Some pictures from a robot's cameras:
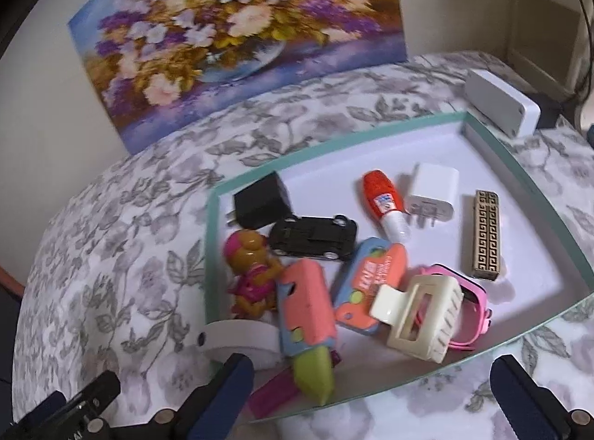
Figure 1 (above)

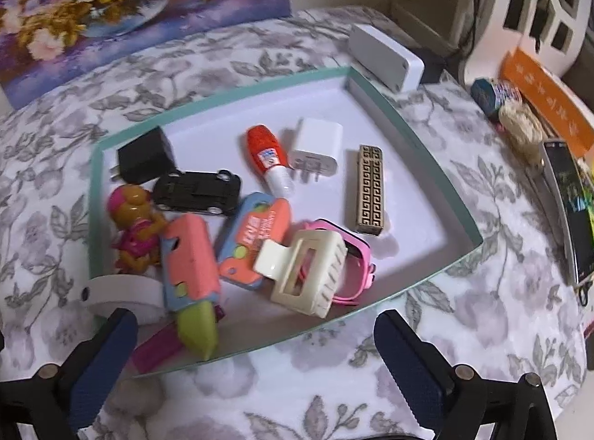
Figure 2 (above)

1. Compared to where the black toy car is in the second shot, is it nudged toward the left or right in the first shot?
right
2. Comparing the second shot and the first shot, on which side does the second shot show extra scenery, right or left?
right
